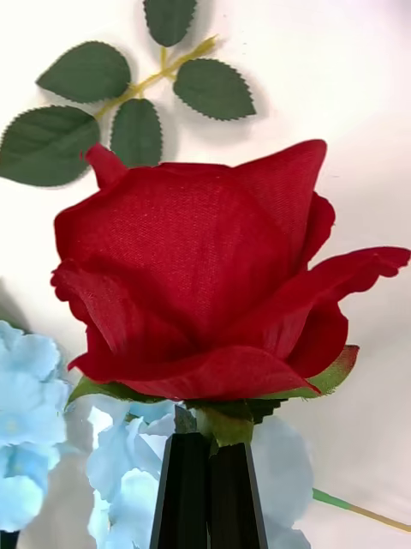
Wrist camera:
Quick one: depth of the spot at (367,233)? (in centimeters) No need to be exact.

I'd say 18cm.

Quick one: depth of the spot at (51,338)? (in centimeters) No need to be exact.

I'd say 24cm.

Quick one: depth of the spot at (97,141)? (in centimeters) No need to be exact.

I'd say 19cm.

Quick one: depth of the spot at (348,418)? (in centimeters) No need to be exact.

I'd say 21cm.

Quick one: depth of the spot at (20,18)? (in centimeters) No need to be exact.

I'd say 19cm.

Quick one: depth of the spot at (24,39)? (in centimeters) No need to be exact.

I'd say 19cm.

